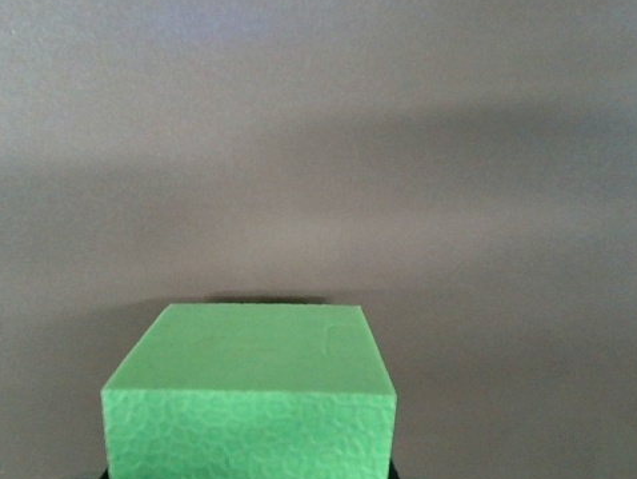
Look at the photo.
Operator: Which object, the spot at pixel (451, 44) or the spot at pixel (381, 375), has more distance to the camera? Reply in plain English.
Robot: The spot at pixel (451, 44) is more distant.
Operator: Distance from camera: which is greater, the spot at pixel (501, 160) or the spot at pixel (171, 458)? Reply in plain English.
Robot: The spot at pixel (501, 160) is deeper.
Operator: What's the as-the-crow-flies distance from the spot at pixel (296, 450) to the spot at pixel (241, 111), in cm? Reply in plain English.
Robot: Straight line: 9.8 centimetres.
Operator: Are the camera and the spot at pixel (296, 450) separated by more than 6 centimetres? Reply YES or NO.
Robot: YES
